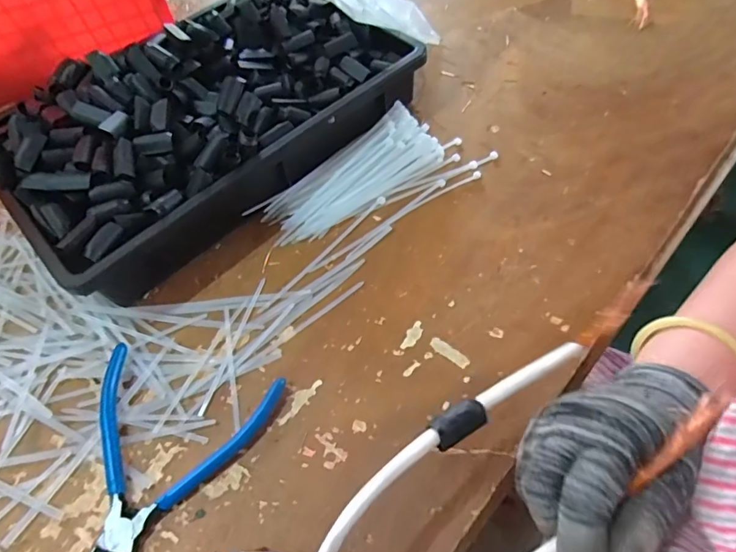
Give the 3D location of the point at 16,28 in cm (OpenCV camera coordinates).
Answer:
(-36.9, -26.2, 53.0)

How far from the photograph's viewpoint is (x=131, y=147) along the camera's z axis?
0.391 meters

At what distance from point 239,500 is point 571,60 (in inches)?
20.89

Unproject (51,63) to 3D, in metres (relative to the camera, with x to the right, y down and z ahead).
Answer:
(-0.356, -0.241, 0.567)

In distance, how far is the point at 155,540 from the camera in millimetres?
326

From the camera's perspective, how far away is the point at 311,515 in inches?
12.64

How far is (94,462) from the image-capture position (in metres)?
0.356

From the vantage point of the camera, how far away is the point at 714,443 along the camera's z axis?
9.26 inches

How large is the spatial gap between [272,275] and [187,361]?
0.302 ft

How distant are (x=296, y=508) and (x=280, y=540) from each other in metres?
0.019

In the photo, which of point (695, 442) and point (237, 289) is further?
point (237, 289)

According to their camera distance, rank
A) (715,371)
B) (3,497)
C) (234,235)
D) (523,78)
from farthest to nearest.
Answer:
(523,78) > (234,235) > (3,497) > (715,371)

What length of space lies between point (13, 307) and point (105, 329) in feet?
0.292

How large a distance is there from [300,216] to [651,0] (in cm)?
50.7

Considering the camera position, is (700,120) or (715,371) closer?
(715,371)

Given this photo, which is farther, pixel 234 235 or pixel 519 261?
pixel 234 235

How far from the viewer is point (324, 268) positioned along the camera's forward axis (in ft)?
1.357

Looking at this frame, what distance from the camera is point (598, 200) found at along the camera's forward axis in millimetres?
414

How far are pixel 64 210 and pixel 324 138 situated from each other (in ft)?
0.682

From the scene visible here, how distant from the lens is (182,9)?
0.667 m

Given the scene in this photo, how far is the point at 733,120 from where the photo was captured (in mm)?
452

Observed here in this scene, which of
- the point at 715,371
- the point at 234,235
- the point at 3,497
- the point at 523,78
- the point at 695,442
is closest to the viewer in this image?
the point at 695,442

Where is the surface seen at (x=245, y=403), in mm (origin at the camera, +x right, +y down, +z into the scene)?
(-86, 91, 364)
